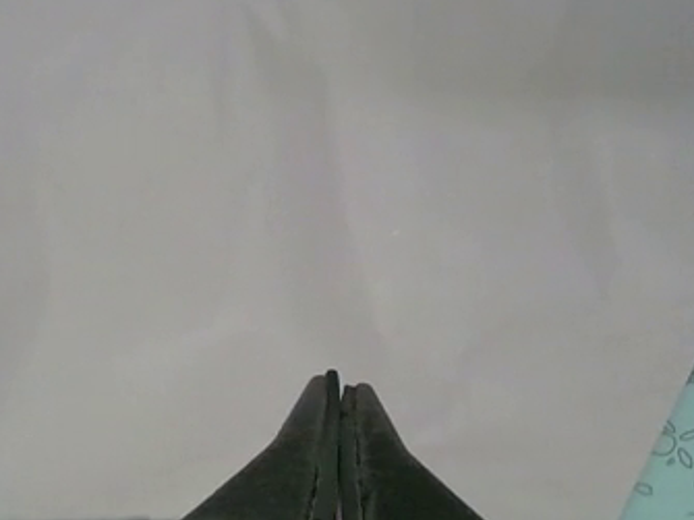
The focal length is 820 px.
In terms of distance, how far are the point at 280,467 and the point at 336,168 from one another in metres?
0.16

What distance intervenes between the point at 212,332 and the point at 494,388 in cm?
9.3

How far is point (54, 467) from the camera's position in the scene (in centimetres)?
28.9

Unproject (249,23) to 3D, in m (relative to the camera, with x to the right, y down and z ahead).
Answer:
(-0.029, -0.070, 0.246)

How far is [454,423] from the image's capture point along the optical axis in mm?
258

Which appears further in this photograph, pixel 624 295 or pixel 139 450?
pixel 139 450

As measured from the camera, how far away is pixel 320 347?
26.2 centimetres

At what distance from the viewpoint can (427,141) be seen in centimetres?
24.3

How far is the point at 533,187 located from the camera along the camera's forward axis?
0.24 m

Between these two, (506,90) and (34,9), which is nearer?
(506,90)

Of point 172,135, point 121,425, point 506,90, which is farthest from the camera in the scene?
point 121,425

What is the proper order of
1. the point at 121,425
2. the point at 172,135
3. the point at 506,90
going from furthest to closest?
the point at 121,425 → the point at 172,135 → the point at 506,90

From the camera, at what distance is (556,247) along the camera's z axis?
9.53 inches

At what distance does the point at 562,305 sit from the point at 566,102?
0.06 m

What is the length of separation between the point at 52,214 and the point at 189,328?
0.193ft

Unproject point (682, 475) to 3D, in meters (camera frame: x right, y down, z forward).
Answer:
(0.104, 0.067, 0.247)

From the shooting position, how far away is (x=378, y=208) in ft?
0.82

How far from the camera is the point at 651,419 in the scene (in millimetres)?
246

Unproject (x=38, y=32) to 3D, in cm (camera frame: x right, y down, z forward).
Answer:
(-9.7, -7.2, 25.9)

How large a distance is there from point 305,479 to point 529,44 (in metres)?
0.17

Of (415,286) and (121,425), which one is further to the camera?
(121,425)

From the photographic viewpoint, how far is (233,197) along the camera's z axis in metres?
0.26
